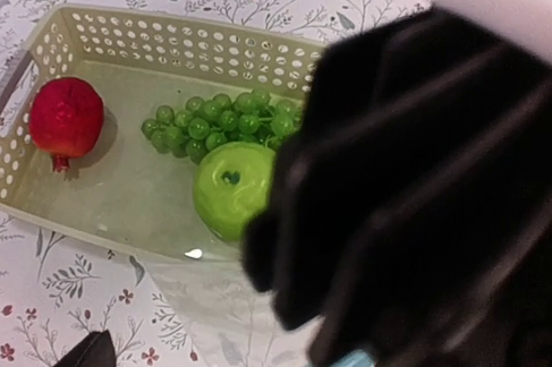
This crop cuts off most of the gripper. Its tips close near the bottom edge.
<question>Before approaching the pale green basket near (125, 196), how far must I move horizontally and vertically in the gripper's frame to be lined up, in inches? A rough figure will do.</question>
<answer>Left: 4 inches / down: 4 inches.</answer>
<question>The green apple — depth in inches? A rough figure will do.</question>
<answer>Approx. 11 inches.</answer>
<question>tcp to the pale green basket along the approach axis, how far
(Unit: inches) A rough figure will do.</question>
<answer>Approx. 9 inches.</answer>
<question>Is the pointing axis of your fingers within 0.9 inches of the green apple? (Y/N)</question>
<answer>N.</answer>
